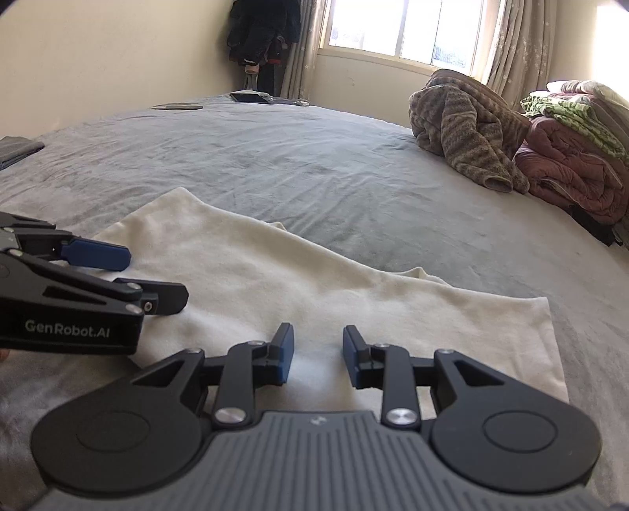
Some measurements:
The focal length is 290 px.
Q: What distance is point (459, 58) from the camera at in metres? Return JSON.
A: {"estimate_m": 1.90}
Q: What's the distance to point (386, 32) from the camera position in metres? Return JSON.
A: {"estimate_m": 1.99}
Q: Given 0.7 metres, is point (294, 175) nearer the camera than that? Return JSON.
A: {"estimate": true}
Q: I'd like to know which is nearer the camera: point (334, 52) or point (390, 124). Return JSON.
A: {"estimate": "point (390, 124)"}
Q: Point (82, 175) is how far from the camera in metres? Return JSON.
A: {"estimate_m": 0.34}
